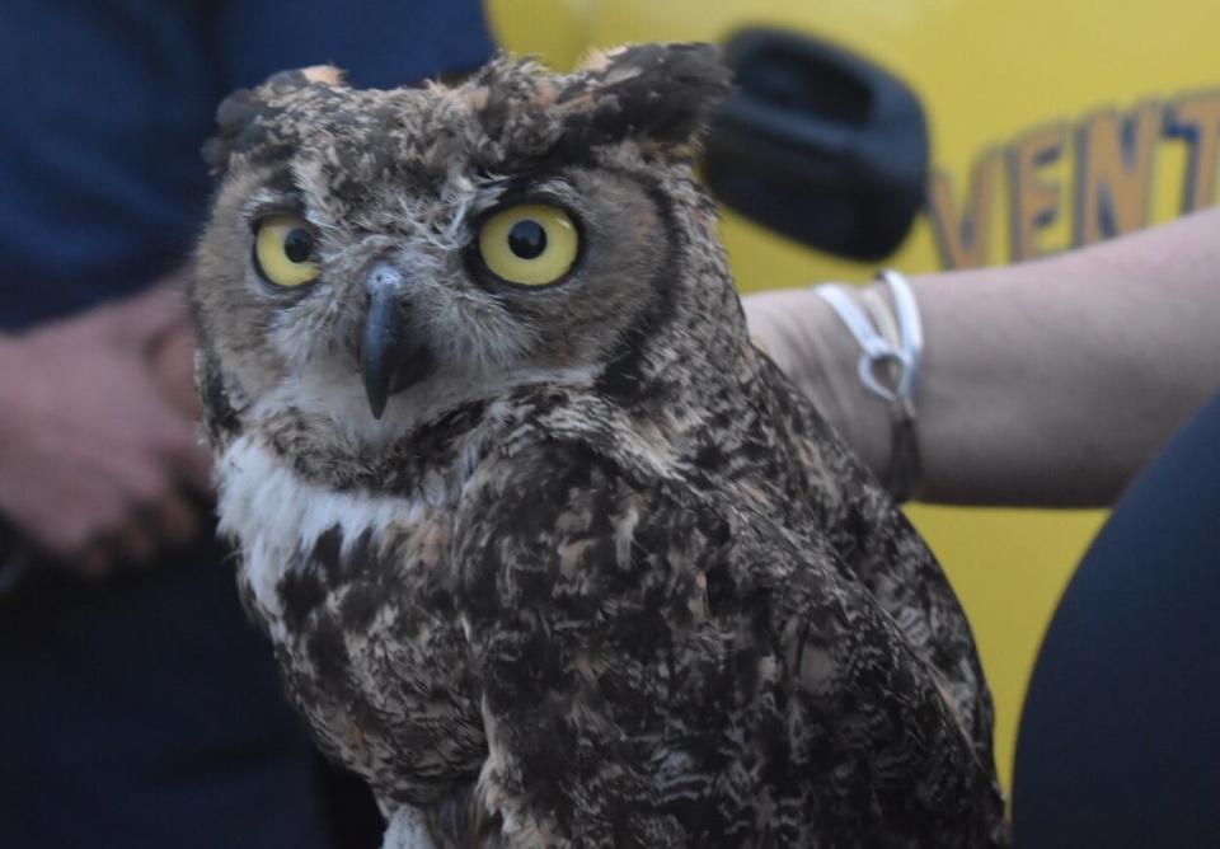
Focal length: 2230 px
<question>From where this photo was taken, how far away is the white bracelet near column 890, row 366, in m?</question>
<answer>0.619m</answer>
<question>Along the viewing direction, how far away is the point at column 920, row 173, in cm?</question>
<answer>72.5cm</answer>
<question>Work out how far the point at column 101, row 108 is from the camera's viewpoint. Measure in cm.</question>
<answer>61.5cm</answer>
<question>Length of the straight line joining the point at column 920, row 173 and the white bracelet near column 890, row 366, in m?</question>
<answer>0.127m</answer>
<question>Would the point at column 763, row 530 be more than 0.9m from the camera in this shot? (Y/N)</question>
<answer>N</answer>
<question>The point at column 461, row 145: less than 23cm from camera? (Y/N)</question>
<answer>N</answer>
